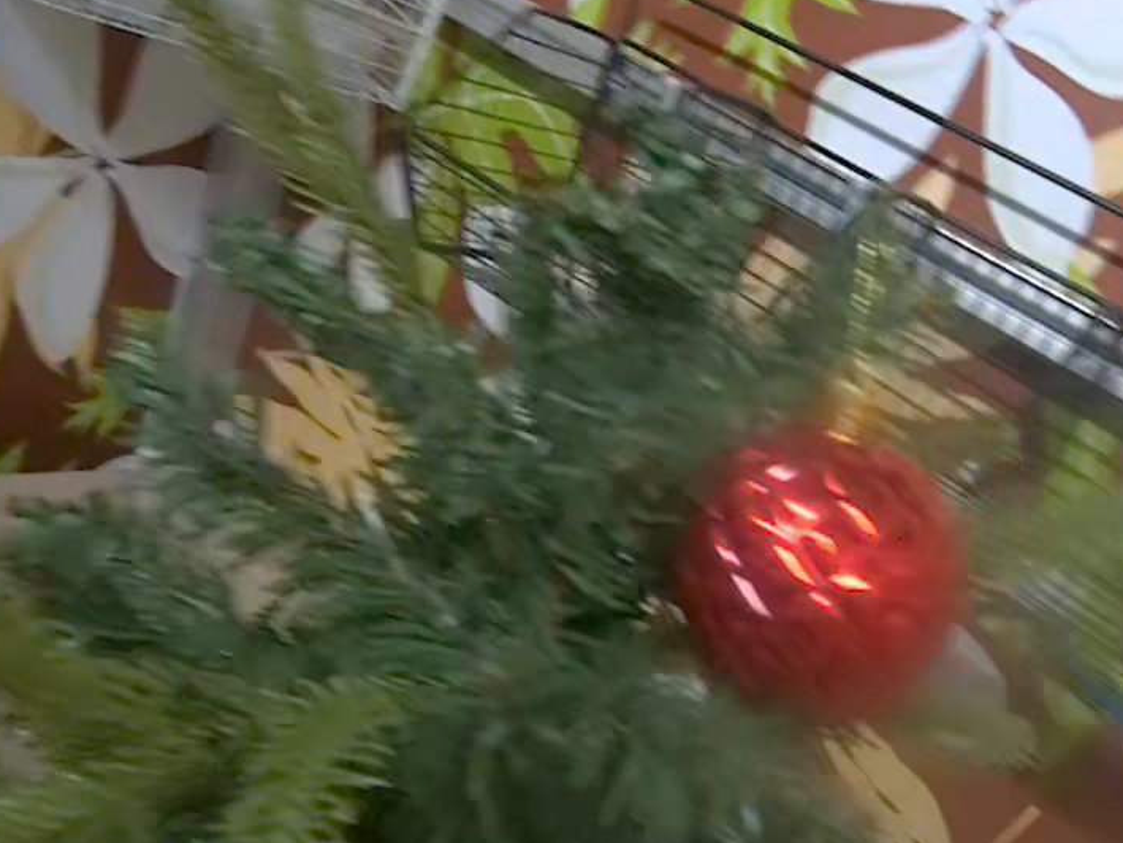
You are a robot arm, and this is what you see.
> The red bauble at <814, 575> — how wide is it in reality?
5.1 cm
> Tell me how far into the scene the red bauble at <814, 575> sits, measured from the camera.
18.4 cm
